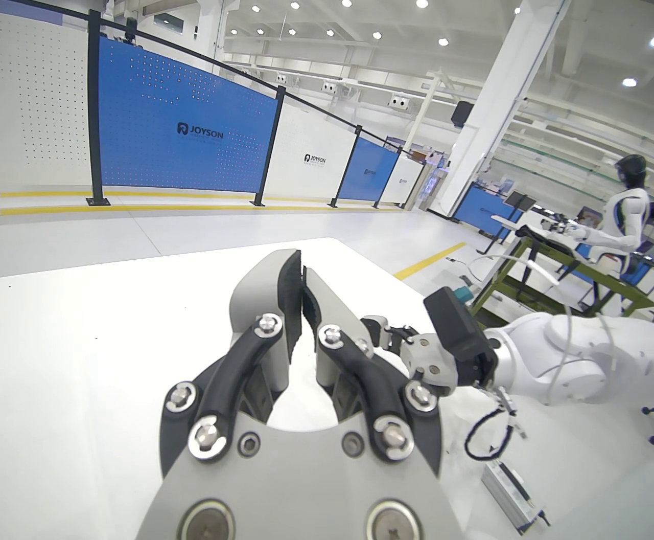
Order the point at 339,210 and the point at 162,93 by distance to the camera: which is closest?
Answer:
point at 162,93
Which sits closer to the camera, the point at 170,224 or the point at 62,252, in this frame?
Answer:
point at 62,252
How big is the depth gap between the point at 238,133 and the point at 217,81? Measure in m.
Answer:
0.35
Between the point at 166,313 and the point at 238,133, how far is it? Measure in m.
Answer:
2.24
What distance separates the point at 166,313 from the camera? Measure in m.
Answer:
0.36
need distance the point at 62,252 to the point at 339,210
Measure in m.
Answer:
2.91
How far apart are the point at 217,81 and the point at 170,224 in real space, point to point? Measure in m.
Answer:
1.16
